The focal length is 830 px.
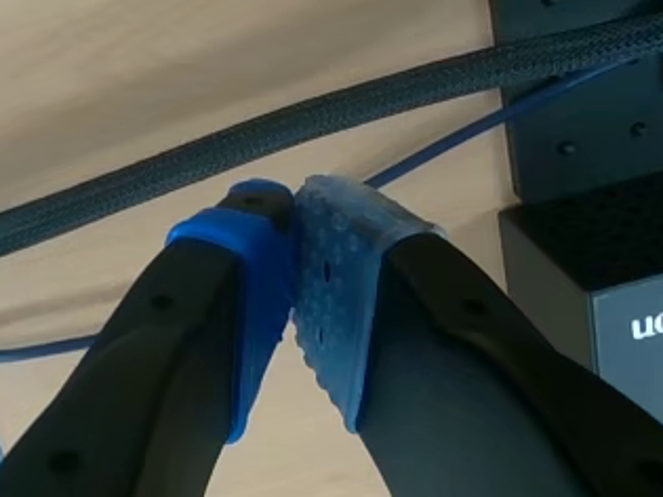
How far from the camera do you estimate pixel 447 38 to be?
320 mm

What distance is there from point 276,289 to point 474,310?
1.34 inches

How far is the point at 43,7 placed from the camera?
0.284 m

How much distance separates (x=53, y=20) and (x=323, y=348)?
216 mm

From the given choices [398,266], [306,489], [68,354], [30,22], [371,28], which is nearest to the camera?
[398,266]

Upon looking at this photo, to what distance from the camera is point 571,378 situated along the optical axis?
8.3 centimetres

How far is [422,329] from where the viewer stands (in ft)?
0.309

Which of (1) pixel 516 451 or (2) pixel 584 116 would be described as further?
(2) pixel 584 116

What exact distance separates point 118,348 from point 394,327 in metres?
0.035

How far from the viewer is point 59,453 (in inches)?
2.73

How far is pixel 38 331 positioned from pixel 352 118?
0.514 ft

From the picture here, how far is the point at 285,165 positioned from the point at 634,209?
13.3 cm

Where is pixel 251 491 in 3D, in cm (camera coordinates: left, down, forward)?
(3.7, 11.1, 38.7)

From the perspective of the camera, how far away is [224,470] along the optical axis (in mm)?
379

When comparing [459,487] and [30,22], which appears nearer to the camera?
[459,487]

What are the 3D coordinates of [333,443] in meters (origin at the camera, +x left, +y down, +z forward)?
(0.000, 0.088, 0.386)

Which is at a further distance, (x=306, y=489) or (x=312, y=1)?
(x=306, y=489)

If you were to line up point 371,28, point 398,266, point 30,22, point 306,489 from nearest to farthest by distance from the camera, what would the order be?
point 398,266 → point 30,22 → point 371,28 → point 306,489

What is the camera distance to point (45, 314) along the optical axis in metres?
0.331

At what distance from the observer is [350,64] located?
31.6 centimetres

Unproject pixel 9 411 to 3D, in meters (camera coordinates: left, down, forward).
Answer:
(0.137, 0.070, 0.345)

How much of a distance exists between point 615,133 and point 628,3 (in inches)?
2.01

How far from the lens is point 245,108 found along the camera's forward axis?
1.030 feet
